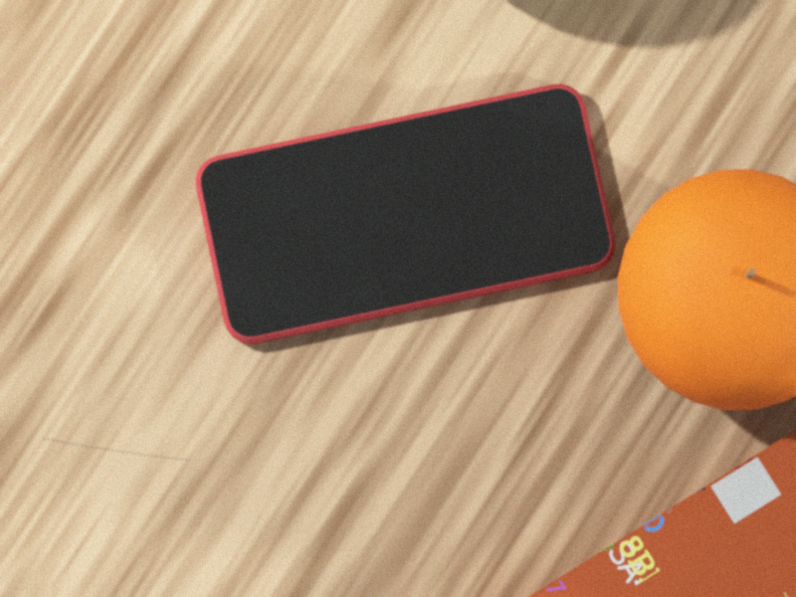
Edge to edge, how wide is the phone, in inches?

2.7 in.

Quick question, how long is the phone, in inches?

5.6 in.

